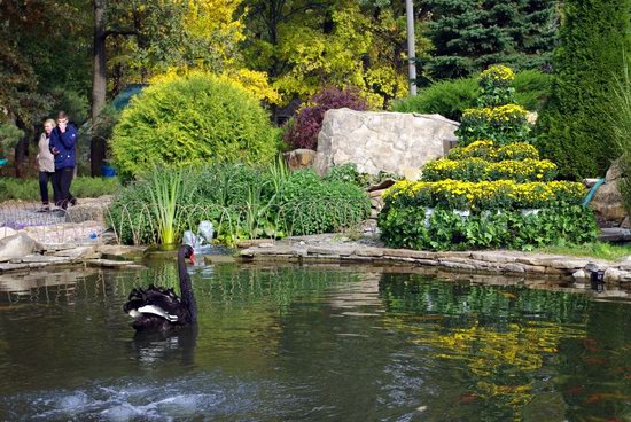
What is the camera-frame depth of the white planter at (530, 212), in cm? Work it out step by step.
Edge pixels: (520, 212), (541, 210)
Real span parallel to the image plane ≈ 30.5 cm
Span in pixels = sqrt((541 - 520)^2 + (212 - 210)^2) = 21 px
Focal length ≈ 930 px
Distance from the camera = focal length * real span / span in pixels = 930 * 30.5 / 21 = 1350.7 cm
